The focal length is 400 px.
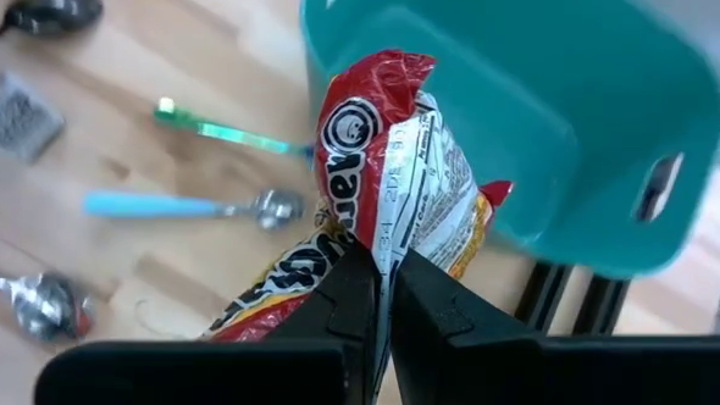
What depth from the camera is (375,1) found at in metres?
0.337

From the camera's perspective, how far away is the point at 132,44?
0.313 meters

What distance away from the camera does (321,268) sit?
3.94 inches

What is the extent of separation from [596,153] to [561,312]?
142 millimetres

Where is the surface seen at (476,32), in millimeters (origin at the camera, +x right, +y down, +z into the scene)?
(104, -152, 353)

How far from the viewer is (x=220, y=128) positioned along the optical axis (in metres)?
0.316

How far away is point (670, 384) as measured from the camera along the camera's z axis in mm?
37

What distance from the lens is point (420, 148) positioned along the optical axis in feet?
0.323

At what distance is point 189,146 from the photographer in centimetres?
31.0

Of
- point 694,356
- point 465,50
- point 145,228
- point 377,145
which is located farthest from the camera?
point 465,50

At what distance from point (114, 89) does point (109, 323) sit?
0.179 metres

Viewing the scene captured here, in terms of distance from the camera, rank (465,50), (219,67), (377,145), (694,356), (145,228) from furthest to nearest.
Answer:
1. (465,50)
2. (219,67)
3. (145,228)
4. (377,145)
5. (694,356)

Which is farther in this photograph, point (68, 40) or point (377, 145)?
point (68, 40)

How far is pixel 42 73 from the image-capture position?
0.965 feet

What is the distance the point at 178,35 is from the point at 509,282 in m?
0.351

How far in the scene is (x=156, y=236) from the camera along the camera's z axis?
293mm

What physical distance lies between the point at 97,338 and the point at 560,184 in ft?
1.298

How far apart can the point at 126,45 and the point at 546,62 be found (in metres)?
0.352

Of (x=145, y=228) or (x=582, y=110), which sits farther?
(x=582, y=110)

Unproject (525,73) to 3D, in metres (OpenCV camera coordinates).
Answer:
(0.149, -0.117, 0.359)

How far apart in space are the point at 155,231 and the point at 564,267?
332mm

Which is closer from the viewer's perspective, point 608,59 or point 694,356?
point 694,356

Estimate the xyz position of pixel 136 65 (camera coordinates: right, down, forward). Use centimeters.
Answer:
(-18.2, -11.1, 31.1)
